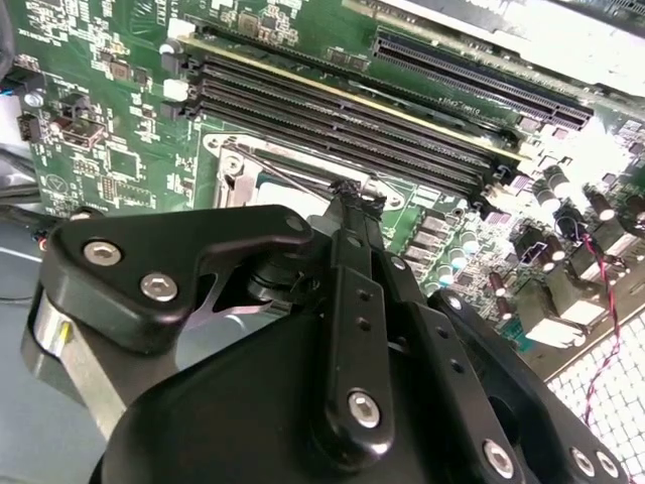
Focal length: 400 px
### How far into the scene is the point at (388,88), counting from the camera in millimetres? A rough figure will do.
It's 162 millimeters away.

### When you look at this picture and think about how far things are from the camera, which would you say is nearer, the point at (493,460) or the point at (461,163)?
The point at (493,460) is the nearer one.

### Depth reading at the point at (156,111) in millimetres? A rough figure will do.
I'd estimate 186 millimeters.

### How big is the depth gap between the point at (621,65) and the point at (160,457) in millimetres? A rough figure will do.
The point at (621,65) is farther by 38 millimeters.

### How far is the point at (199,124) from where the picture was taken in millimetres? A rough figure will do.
Roughly 188 millimeters from the viewpoint.

